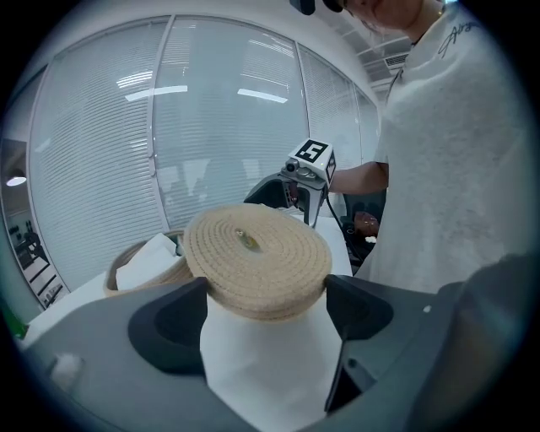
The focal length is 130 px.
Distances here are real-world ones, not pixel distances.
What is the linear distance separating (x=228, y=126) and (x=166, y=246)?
0.723 metres

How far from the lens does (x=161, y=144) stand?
48.3cm

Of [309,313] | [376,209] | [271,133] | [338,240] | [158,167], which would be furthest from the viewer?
[376,209]

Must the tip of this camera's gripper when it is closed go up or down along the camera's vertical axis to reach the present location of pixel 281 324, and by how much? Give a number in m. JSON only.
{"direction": "down", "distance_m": 0.090}

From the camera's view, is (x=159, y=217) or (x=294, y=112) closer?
(x=159, y=217)

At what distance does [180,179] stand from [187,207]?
161mm

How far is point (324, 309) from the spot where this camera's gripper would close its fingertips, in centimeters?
11.6

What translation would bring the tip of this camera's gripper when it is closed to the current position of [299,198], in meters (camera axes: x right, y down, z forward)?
(0.058, -0.090, 0.177)

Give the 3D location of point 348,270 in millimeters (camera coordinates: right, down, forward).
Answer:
(170, 121, 238)

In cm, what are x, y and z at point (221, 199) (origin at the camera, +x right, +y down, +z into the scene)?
(-29.1, -9.0, 72.3)

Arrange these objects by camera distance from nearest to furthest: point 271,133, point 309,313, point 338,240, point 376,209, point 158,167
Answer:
1. point 309,313
2. point 338,240
3. point 158,167
4. point 271,133
5. point 376,209

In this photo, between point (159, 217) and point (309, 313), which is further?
point (159, 217)

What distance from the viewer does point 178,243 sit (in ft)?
0.778

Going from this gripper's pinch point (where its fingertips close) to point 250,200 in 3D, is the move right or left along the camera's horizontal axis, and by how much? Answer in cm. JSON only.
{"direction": "left", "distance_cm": 5.1}

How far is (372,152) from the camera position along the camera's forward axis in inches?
65.39

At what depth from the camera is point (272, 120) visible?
2.472 ft

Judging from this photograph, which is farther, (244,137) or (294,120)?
(294,120)

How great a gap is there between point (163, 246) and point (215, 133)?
2.202ft

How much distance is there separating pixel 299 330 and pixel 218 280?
120 millimetres

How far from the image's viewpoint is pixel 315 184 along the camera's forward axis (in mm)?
230

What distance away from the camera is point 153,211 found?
1.752 ft

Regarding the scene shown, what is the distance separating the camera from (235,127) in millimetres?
657

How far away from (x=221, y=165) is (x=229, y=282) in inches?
28.11

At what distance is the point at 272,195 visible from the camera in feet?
0.968

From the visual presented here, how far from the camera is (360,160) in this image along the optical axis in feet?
4.870

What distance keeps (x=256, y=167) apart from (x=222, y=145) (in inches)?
9.87

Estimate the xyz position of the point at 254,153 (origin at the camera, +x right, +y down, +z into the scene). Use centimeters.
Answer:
(-10.2, -39.1, 75.6)
